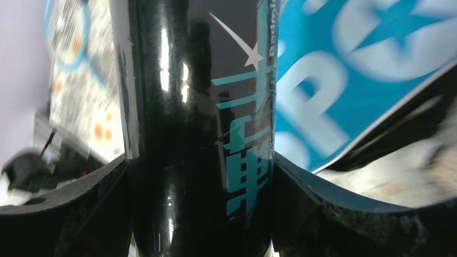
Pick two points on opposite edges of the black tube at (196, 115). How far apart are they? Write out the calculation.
Physical size ≈ 5.5 cm
Endpoints: (122, 115), (273, 115)
Size in pixels = 273 - 122 = 151 px
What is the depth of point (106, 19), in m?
0.546
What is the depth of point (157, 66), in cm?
8.0
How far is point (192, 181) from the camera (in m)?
0.087
